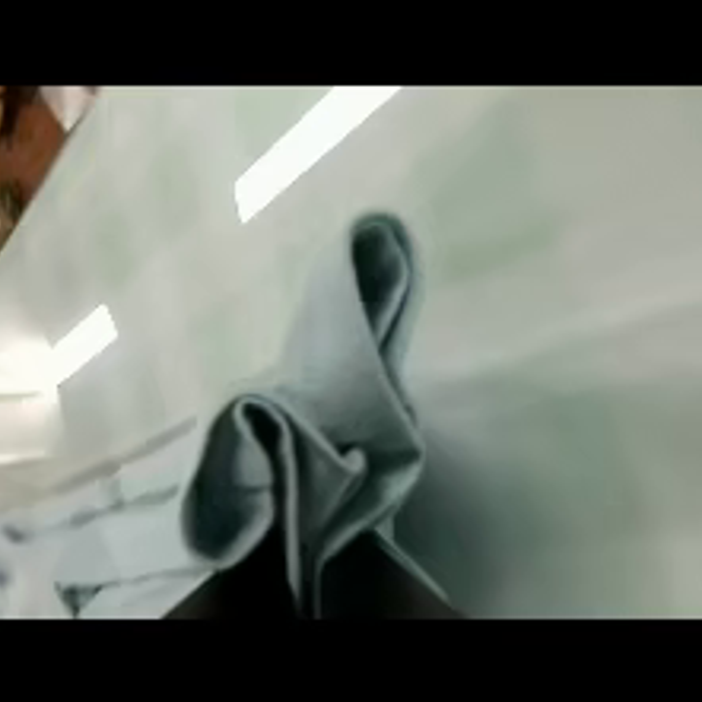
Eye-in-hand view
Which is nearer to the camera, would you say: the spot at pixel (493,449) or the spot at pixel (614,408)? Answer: the spot at pixel (614,408)
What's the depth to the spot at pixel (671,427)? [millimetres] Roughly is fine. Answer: approx. 173 mm
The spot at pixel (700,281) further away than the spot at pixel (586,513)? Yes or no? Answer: no
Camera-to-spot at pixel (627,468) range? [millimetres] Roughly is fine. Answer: approx. 183 mm
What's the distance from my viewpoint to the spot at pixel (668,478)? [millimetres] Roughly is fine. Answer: approx. 175 mm
